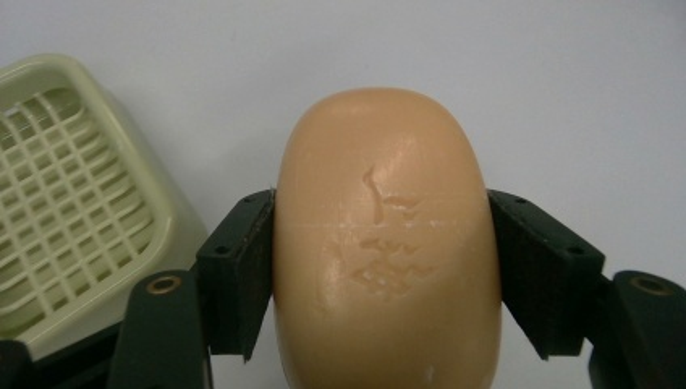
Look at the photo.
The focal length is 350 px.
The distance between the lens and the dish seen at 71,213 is 15 cm.
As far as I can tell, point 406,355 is 7 cm from the camera.
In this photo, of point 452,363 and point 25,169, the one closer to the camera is point 452,363.
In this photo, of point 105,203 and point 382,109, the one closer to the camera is point 382,109.
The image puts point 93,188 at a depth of 15 cm.
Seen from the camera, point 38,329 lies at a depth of 11 cm.
